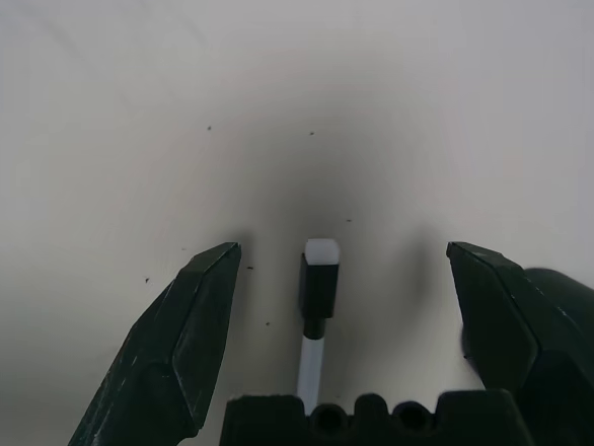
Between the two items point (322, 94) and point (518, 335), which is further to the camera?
point (322, 94)

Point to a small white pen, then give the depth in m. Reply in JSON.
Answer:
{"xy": [317, 297], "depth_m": 0.149}

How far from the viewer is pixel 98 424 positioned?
6.3 centimetres

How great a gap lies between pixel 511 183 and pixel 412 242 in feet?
0.151

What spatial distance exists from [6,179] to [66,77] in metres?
0.037

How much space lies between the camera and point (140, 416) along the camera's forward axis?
70 mm

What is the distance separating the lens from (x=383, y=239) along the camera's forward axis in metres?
0.155

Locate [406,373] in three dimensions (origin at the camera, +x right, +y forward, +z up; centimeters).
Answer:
(5.1, 18.4, -7.0)

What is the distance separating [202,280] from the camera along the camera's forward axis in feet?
0.317

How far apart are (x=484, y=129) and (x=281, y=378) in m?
0.130

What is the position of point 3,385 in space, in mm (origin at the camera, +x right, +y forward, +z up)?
(-110, 149, -61)

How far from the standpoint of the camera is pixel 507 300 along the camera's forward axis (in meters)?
0.089

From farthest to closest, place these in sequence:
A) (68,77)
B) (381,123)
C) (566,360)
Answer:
(381,123), (68,77), (566,360)

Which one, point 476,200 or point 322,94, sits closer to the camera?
point 322,94

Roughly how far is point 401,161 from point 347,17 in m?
0.052

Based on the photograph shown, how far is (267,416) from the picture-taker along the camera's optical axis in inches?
2.41

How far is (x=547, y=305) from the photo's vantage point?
0.086 meters

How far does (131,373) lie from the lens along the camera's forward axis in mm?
72
